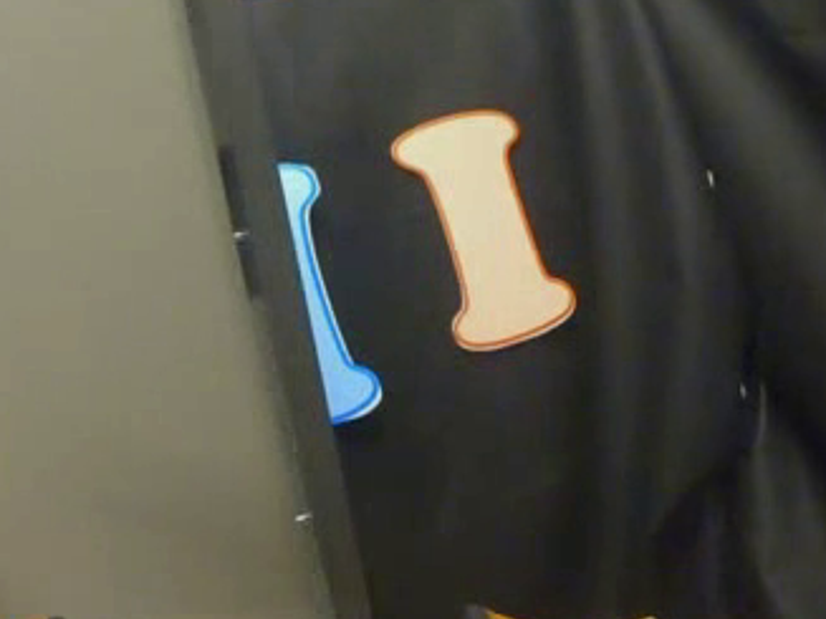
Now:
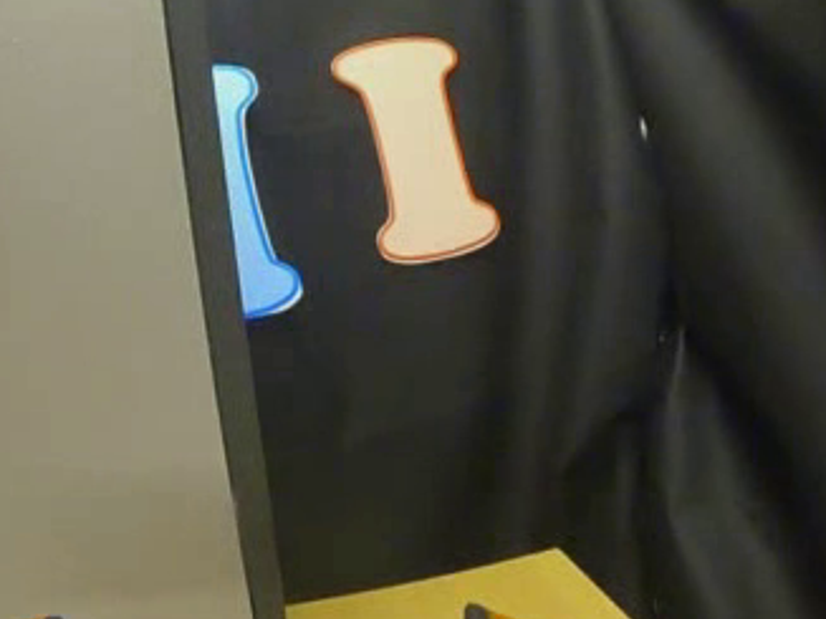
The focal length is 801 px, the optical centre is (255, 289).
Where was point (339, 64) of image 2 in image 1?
[399, 147]
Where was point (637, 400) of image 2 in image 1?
[723, 463]
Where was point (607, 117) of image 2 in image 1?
[674, 177]
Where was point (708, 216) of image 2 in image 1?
[785, 273]
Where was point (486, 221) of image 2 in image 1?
[560, 298]
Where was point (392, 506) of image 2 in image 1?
[484, 588]
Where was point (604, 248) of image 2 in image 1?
[682, 312]
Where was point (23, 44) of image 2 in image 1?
[103, 251]
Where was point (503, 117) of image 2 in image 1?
[569, 187]
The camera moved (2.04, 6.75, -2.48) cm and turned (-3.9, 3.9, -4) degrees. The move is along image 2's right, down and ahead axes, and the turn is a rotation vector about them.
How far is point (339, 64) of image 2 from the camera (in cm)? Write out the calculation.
In image 1: (399, 147)
Lens distortion: too large to triangulate
Depth by eye: about 96.6 cm
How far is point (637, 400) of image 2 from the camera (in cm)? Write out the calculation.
In image 1: (723, 463)
Lens distortion: too large to triangulate
Depth by eye: about 103.4 cm
